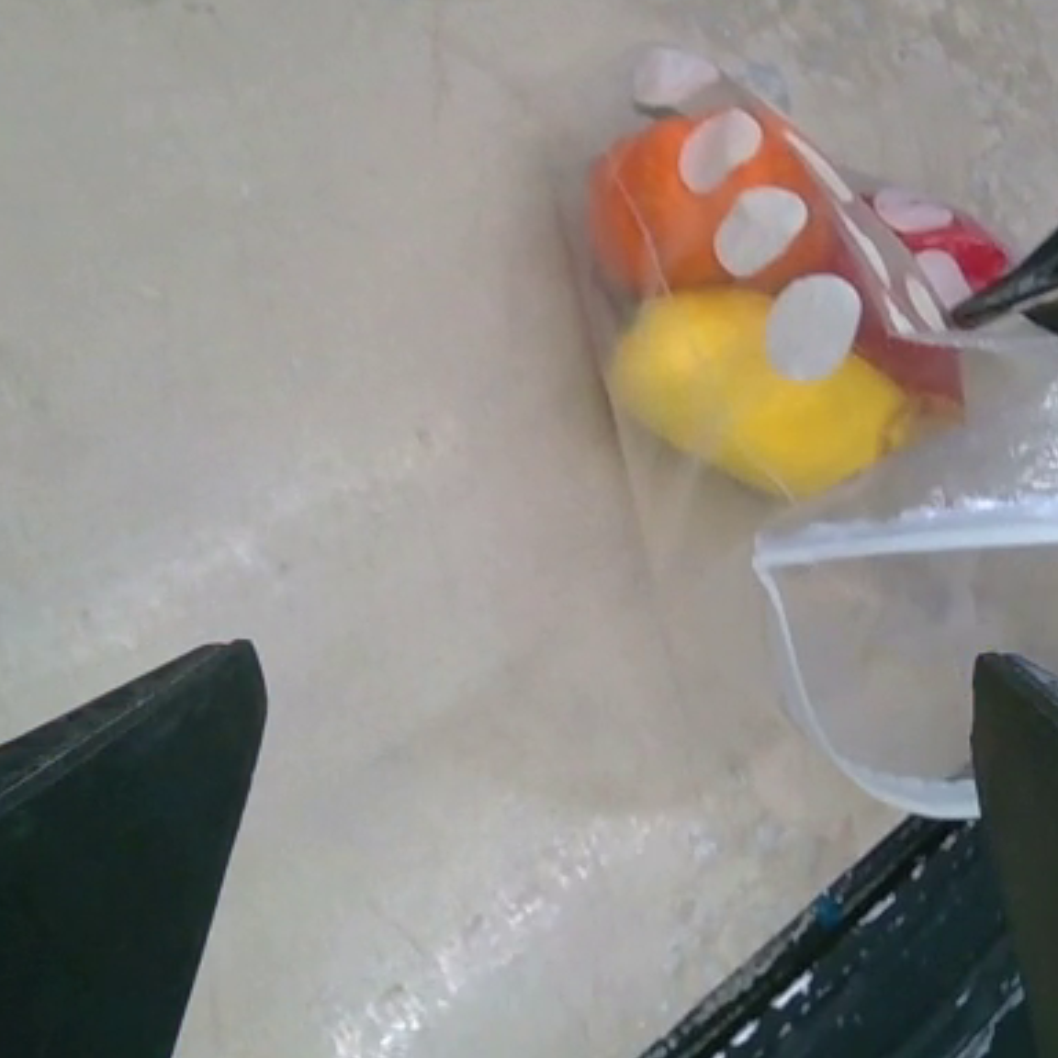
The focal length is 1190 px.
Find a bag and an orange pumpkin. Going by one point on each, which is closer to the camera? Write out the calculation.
Bag: pixel (927, 497), depth ≈ 28.0 cm
Orange pumpkin: pixel (709, 205), depth ≈ 36.1 cm
Compare the depths: 28.0 < 36.1
Answer: bag
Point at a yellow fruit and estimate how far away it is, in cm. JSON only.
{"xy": [789, 433], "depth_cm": 39.3}
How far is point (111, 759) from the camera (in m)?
0.11
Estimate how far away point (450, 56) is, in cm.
42.2
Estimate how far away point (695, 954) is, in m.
0.39
